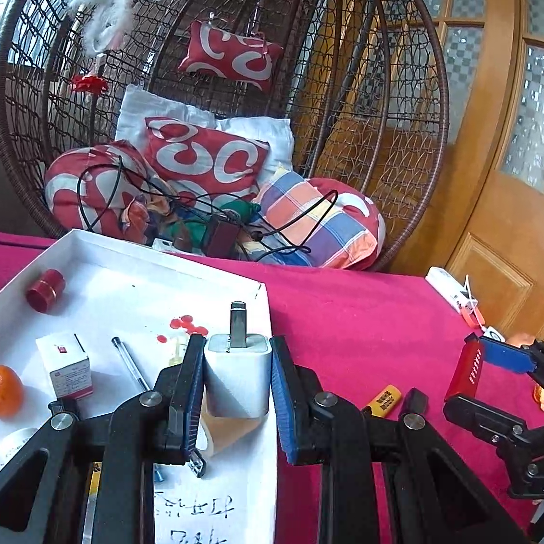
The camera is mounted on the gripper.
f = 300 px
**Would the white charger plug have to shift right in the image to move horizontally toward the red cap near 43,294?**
no

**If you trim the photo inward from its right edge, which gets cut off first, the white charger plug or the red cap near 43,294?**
the white charger plug

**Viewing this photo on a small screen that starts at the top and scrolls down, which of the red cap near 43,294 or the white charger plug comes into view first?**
the red cap

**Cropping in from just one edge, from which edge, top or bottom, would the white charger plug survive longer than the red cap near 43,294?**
top

